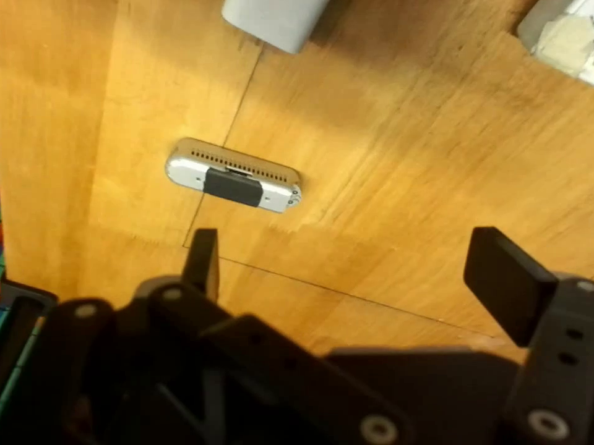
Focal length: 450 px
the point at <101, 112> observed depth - 0.276 meters.
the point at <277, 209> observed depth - 0.297 meters.
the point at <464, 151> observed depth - 0.286 meters.
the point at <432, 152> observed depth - 0.288 meters.
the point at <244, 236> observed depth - 0.358 meters.
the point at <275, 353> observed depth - 0.084 meters.
